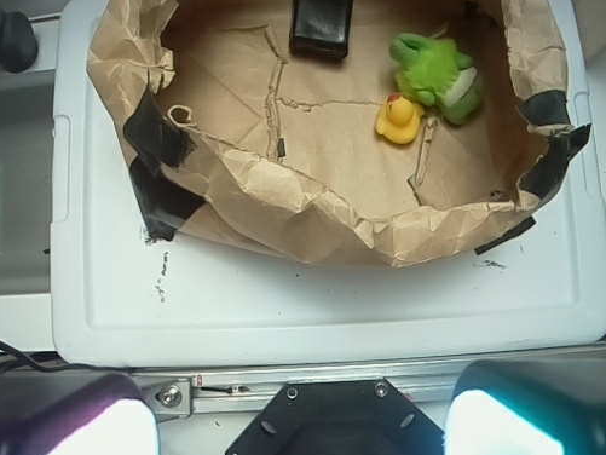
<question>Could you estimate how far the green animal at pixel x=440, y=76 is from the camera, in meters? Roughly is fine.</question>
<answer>0.28 m</answer>
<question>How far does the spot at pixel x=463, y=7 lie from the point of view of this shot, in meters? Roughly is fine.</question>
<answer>0.31 m</answer>
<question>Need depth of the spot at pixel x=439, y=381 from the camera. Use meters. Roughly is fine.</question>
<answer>0.29 m</answer>
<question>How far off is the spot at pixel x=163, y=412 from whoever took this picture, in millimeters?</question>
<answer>279 mm</answer>
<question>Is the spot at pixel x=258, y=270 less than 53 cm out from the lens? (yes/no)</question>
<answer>Yes</answer>
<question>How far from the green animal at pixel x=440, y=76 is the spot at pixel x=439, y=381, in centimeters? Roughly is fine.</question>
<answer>22 cm</answer>
